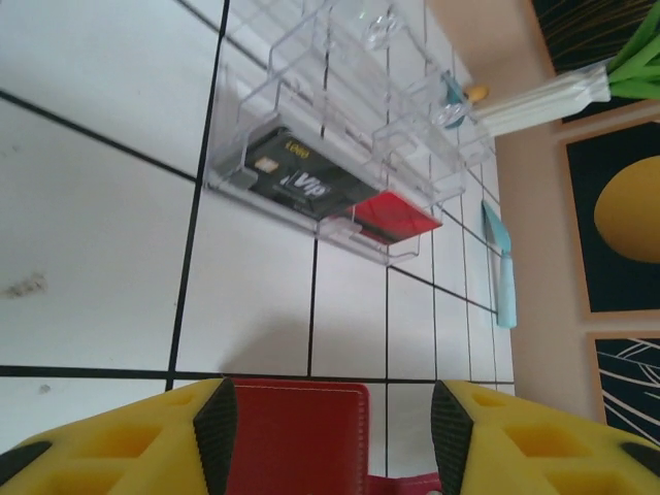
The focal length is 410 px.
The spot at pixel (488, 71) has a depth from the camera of 716 mm.
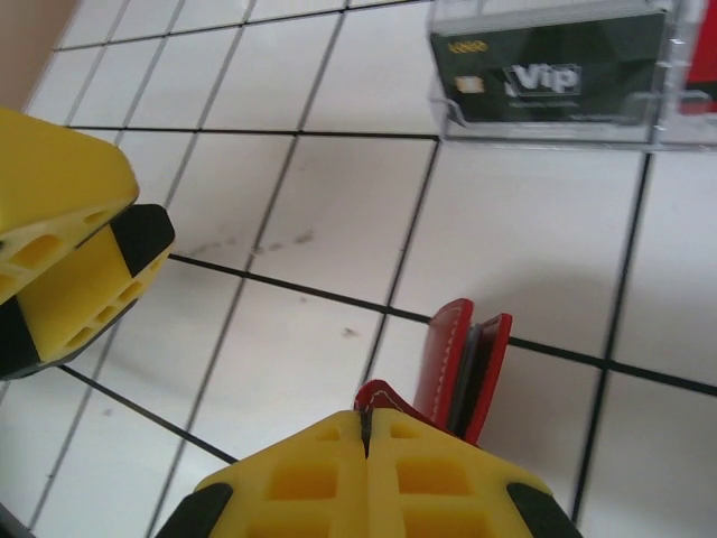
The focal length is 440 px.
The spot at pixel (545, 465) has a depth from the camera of 174 mm.
